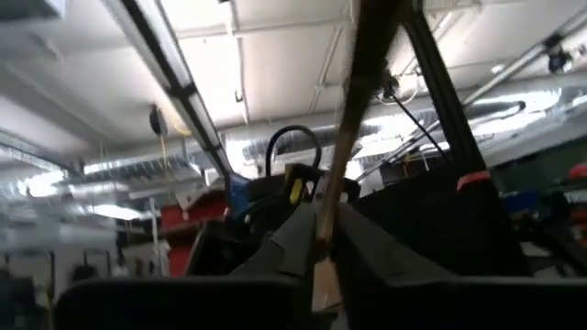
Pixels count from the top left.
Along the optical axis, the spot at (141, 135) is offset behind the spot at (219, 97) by 0.39 m.
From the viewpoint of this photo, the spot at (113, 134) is 2.88 m away.
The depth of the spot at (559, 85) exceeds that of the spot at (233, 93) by 0.45 m.
